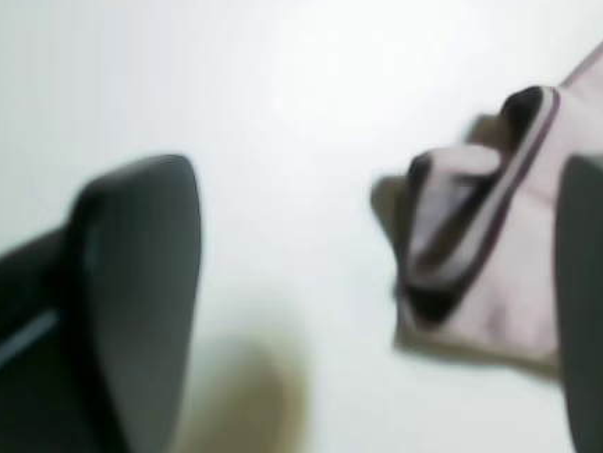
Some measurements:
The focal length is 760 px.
<question>distance from camera to point (495, 331)? No need to be exact.</question>
<answer>roughly 17 cm</answer>
<question>Depth to point (222, 187), please. No need to be exact.</question>
<answer>roughly 17 cm</answer>
<question>How far back from the lens is point (502, 179)? No need to be exact.</question>
<answer>roughly 17 cm</answer>
<question>How far away from the viewer does point (369, 220) sit? No need to be exact.</question>
<answer>roughly 17 cm</answer>
<question>Find the distance between point (400, 232) and the camera. No need to be exact.</question>
<answer>roughly 17 cm</answer>
<question>What is the Euclidean distance between point (502, 179) and point (400, 232)? No need to be exact.</question>
<answer>roughly 3 cm</answer>
<question>What's the camera depth reading for point (20, 152)? No need to be exact.</question>
<answer>roughly 16 cm</answer>
